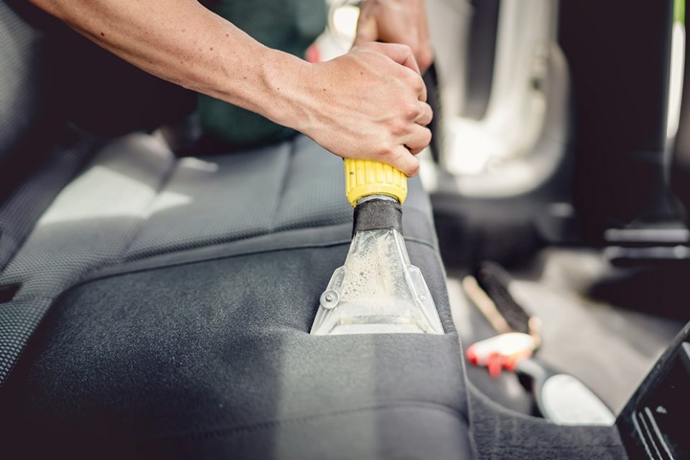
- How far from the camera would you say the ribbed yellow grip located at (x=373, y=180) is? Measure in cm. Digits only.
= 85.8
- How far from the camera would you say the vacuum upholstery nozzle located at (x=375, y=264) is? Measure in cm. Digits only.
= 82.2
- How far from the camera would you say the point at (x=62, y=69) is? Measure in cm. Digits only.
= 110.2
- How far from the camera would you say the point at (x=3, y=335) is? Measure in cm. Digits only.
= 86.4
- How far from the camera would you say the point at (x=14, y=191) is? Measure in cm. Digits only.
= 106.0
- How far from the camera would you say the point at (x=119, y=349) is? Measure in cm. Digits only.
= 80.5
